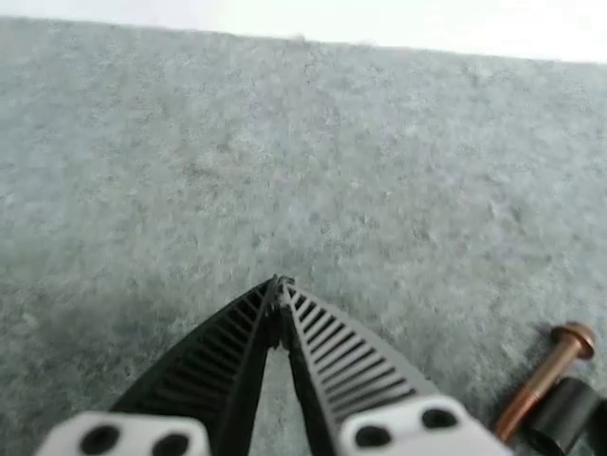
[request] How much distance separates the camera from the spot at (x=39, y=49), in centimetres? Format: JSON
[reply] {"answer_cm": 35.7}
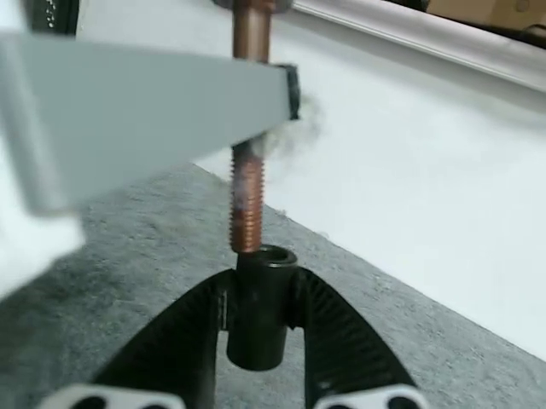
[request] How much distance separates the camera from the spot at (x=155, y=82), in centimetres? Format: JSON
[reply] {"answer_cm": 6.1}
